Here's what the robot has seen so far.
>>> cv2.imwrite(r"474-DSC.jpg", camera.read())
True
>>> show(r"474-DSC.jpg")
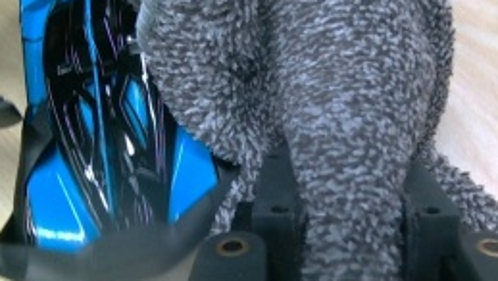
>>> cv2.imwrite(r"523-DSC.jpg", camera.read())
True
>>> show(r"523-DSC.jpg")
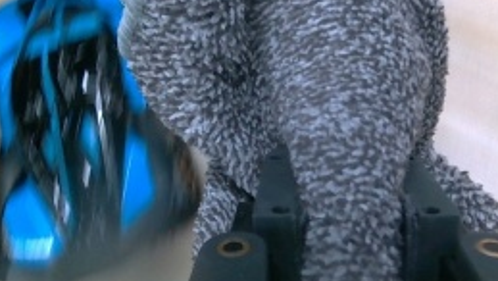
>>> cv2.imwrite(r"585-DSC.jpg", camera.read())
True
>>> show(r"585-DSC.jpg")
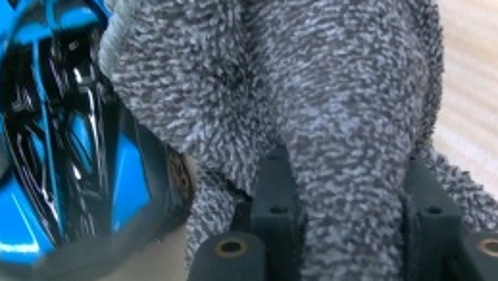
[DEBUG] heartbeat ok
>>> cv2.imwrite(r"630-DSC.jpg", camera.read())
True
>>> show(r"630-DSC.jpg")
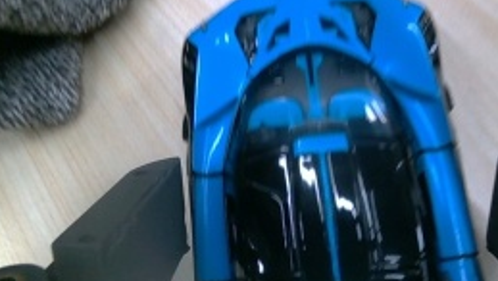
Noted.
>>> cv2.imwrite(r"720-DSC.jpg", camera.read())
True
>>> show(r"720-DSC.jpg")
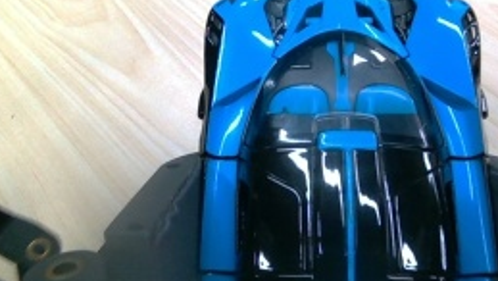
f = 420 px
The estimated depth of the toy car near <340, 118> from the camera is 8 cm.
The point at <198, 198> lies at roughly 8 cm from the camera.
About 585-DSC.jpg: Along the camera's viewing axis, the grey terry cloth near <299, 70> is 8 cm out.
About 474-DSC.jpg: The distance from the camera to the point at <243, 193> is 9 cm.
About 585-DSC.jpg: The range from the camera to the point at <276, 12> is 8 cm.
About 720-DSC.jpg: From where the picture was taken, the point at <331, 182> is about 8 cm away.
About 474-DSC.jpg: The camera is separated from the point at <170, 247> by 10 cm.
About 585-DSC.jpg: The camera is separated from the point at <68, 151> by 15 cm.
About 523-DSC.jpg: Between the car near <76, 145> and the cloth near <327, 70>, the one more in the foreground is the cloth.
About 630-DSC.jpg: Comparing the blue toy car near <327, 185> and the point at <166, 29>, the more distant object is the point at <166, 29>.
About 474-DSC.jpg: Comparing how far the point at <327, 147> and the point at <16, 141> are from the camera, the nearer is the point at <327, 147>.
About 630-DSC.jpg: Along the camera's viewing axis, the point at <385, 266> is 7 cm out.
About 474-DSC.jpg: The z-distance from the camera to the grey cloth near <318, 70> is 8 cm.
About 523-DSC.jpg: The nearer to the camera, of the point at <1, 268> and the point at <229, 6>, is the point at <229, 6>.
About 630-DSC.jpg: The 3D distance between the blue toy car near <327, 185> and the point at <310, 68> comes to 4 cm.
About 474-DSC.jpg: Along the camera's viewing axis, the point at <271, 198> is 7 cm out.
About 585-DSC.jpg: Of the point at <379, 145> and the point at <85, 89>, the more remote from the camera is the point at <85, 89>.
